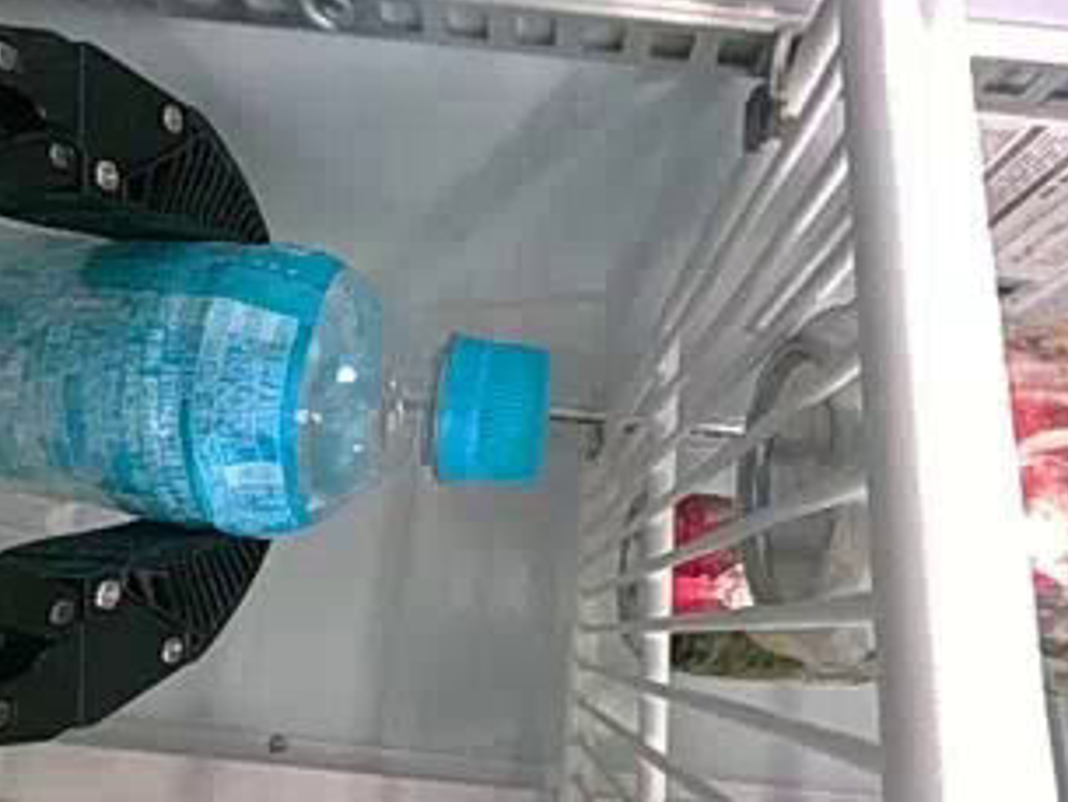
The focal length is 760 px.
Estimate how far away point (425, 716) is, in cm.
40.3
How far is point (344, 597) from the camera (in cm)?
41.9
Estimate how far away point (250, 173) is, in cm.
21.8
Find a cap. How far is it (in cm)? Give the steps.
Location: (495, 372)
Edge pixels: (491, 341), (491, 481)
Size in the image = 481 − 341 = 140 px
Real size ≈ 3.2 cm
Depth = focal length × real size ÷ size in the image = 760 × 3.2 ÷ 140 = 17.4 cm
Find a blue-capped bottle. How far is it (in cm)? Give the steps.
Location: (183, 383)
Edge pixels: (211, 522), (221, 246)
Size in the image = √((221 − 211)² + (522 − 246)²) = 276 px
Real size ≈ 5.6 cm
Depth = focal length × real size ÷ size in the image = 760 × 5.6 ÷ 276 = 15.4 cm
